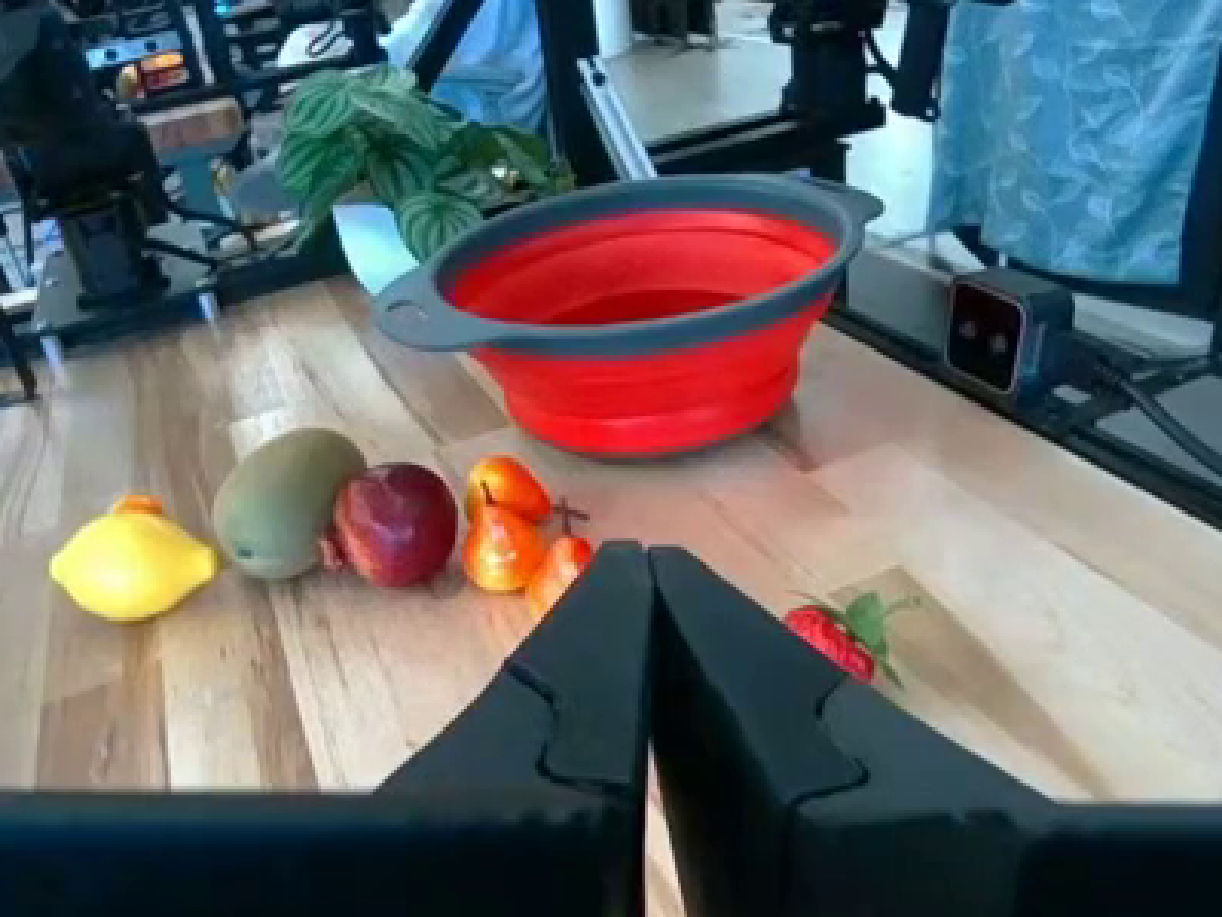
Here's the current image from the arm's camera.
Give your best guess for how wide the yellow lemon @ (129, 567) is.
46 mm
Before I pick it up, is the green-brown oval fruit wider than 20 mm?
Yes
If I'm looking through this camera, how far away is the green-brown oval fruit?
391 mm
